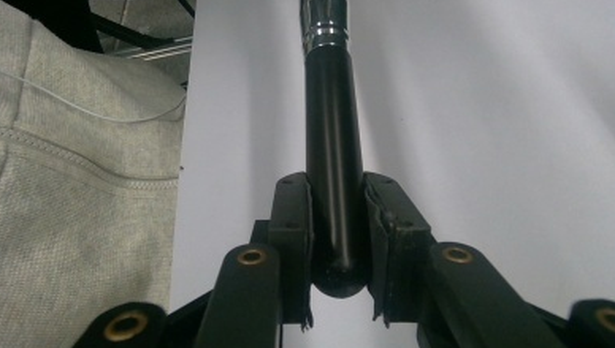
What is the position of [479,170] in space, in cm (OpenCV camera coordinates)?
(9.5, -0.2, 19.1)

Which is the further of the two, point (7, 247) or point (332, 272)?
point (7, 247)

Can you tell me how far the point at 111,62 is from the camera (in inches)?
13.06

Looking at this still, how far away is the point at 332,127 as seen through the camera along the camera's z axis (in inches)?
4.31

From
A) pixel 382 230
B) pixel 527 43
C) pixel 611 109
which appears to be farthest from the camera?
pixel 527 43

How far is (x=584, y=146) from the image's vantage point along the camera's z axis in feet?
0.618

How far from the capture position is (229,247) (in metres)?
0.190

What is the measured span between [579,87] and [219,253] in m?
0.233

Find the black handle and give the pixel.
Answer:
(332,147)

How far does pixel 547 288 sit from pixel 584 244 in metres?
0.030

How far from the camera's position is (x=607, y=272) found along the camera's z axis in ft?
0.515

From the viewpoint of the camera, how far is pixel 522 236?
0.170m

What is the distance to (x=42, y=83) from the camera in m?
0.250

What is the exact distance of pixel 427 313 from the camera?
0.073m

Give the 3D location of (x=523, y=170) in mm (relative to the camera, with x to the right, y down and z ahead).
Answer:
(117, -2, 187)

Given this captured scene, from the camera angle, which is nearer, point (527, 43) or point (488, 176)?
point (488, 176)

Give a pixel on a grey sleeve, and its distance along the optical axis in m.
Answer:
(56,196), 0.204 m

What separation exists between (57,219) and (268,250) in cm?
19.0

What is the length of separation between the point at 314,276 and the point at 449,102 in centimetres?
16.8
